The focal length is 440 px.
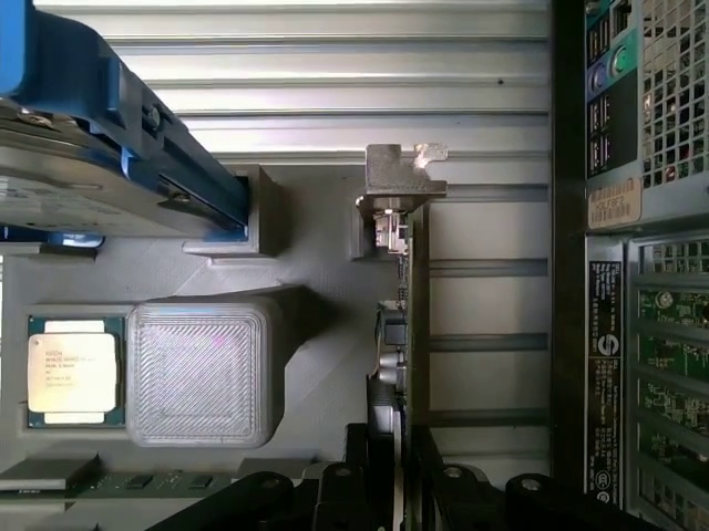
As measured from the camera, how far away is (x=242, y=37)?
230 millimetres

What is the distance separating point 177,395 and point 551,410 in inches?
7.49

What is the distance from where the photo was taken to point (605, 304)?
0.208 metres

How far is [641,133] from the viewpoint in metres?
0.168

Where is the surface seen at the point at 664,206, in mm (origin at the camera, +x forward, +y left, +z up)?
(156, -112, 23)

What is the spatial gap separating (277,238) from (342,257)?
0.034 m

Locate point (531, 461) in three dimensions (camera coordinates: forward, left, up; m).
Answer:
(0.226, -0.093, -0.100)

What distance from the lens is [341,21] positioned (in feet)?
0.755

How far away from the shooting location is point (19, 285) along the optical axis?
21.9cm

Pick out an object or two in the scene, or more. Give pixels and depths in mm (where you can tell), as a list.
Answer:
- grey fixture (300,278): 222 mm
- case wall (568,267): 210 mm
- ribbed grey block (196,370): 80 mm
- square silver processor chip (73,370): 203 mm
- gpu (412,298)

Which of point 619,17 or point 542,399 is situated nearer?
point 619,17

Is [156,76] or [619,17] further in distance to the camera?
[156,76]

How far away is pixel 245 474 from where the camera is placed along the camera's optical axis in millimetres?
206

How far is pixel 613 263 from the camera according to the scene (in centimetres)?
20.8

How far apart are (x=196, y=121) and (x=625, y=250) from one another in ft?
0.743

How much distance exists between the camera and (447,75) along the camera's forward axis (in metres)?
0.230

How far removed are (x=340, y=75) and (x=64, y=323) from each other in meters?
0.185

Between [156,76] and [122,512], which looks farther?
[156,76]
